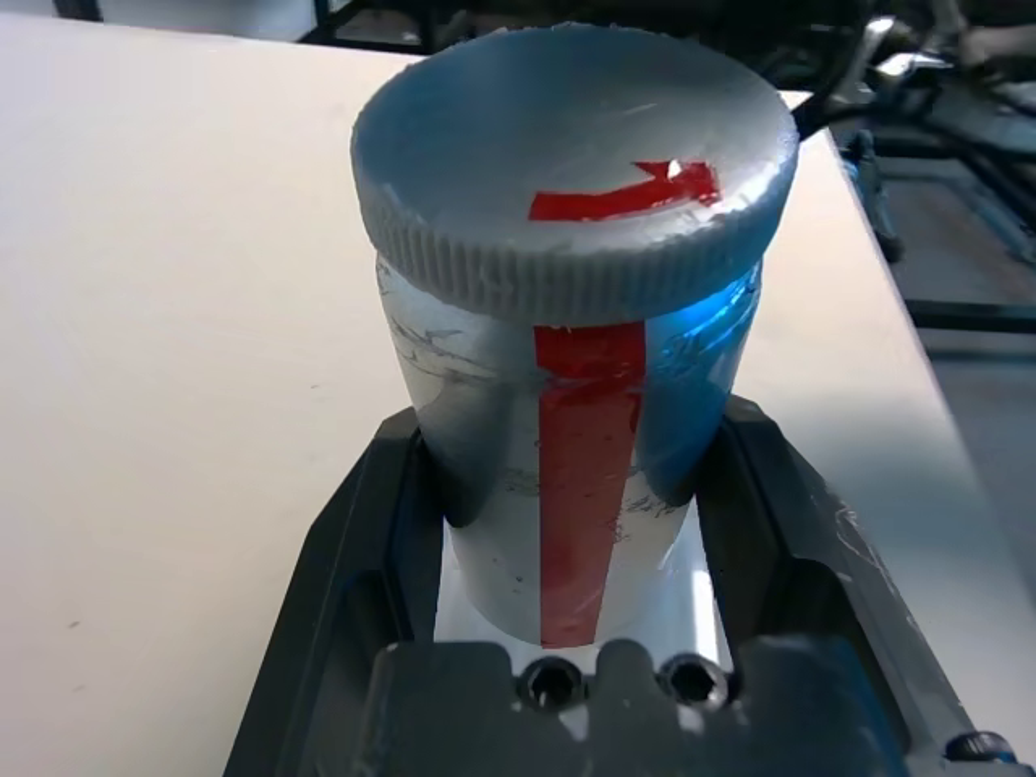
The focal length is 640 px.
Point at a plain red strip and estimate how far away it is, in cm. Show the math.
Location: (586, 488)
Edges: (540, 487), (624, 485)
Size in the image = sqrt((624 - 540)^2 + (487 - 485)^2) = 84 px
Actual size: about 1.2 cm
Distance = focal length * actual size / size in the image = 640 * 1.2 / 84 = 9.1 cm
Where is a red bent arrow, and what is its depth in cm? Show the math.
Location: (624, 195)
Edges: (531, 205), (716, 176)
Size in the image = sqrt((716 - 531)^2 + (205 - 176)^2) = 187 px
Actual size: about 1.9 cm
Distance = focal length * actual size / size in the image = 640 * 1.9 / 187 = 6.5 cm
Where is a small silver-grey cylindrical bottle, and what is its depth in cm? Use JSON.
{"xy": [488, 504], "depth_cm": 9.7}
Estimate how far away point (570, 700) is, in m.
0.06
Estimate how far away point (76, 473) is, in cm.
24.4
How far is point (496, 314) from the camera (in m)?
0.07
